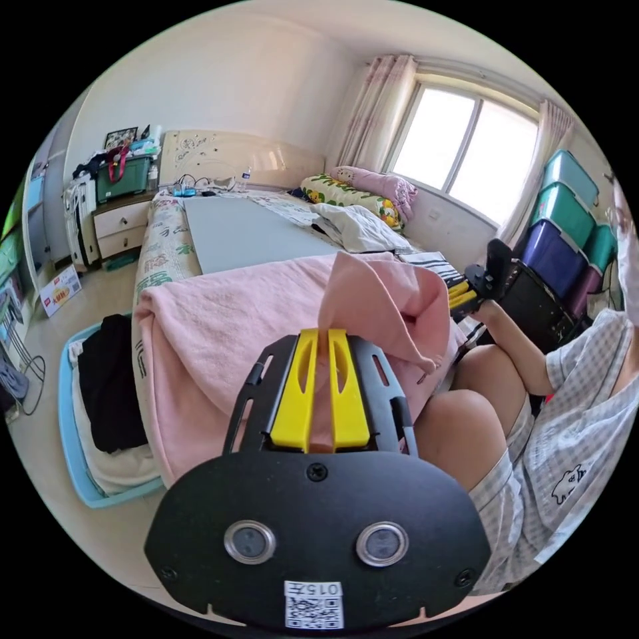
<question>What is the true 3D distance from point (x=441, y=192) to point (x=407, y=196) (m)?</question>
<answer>0.50 m.</answer>
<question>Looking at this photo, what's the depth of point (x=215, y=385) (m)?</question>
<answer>0.16 m.</answer>
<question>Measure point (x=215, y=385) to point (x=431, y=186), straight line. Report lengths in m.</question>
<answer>2.53 m.</answer>
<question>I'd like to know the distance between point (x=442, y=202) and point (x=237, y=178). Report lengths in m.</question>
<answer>2.05 m.</answer>
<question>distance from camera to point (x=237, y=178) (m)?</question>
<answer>1.35 m.</answer>
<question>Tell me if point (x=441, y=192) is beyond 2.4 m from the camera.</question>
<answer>No.</answer>
